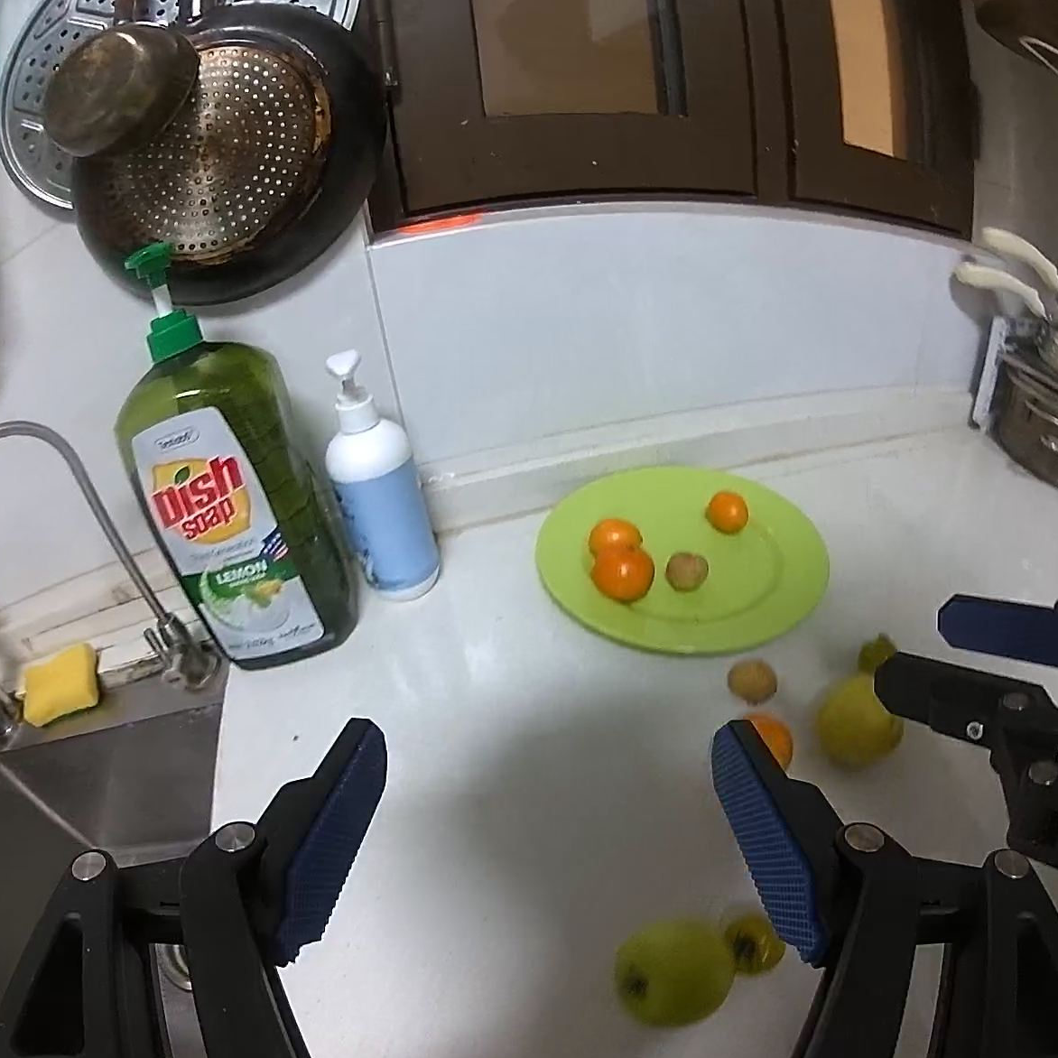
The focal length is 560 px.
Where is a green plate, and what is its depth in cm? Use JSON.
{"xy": [768, 570], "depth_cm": 39.1}
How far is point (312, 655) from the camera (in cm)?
37.2
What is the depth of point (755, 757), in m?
0.094
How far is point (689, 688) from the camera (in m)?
0.328
